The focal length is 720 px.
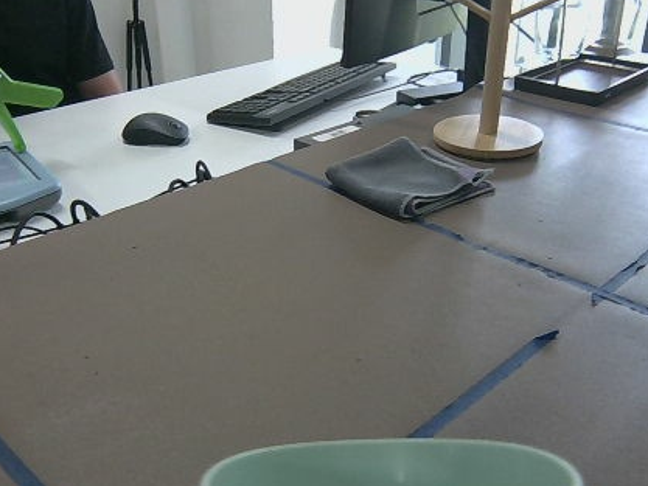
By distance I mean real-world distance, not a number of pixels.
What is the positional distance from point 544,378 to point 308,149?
46.1cm

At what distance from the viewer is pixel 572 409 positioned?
432mm

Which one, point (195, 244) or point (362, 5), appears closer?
point (195, 244)

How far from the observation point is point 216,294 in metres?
0.56

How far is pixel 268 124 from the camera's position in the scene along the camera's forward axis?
1224mm

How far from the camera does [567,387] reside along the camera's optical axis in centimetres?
45.0

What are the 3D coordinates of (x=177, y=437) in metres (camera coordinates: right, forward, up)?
(-0.084, 0.413, -0.112)

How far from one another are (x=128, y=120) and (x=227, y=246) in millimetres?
747

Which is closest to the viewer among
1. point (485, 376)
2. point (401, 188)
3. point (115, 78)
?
point (485, 376)

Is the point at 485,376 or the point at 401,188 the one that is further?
the point at 401,188

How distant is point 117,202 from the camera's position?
38.23 inches

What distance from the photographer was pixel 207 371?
469 mm

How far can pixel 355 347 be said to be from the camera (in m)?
0.49

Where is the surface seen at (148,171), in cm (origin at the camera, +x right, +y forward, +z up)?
(-25.8, 106.9, 10.5)

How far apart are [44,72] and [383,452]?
1412mm

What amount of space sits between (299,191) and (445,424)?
14.43 inches

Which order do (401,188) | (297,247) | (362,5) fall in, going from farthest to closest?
(362,5) → (401,188) → (297,247)

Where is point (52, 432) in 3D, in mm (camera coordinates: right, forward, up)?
(-157, 418, -110)

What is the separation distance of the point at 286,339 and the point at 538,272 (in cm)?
21.9

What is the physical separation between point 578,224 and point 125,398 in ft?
1.43

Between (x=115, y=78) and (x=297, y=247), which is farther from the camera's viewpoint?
(x=115, y=78)

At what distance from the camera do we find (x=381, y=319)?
0.52m

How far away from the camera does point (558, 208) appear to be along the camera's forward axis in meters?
0.69
